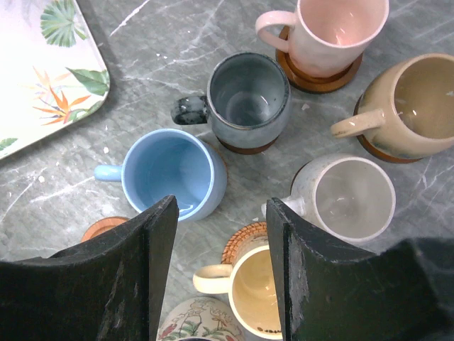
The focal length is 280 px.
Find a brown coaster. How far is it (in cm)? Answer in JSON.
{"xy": [301, 81], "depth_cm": 35.2}
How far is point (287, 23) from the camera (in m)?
0.282
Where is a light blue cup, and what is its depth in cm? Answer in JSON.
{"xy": [169, 163], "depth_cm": 34.9}
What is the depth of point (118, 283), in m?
0.075
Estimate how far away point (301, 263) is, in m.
0.077
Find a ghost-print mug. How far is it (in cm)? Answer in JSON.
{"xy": [245, 106], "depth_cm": 35.2}
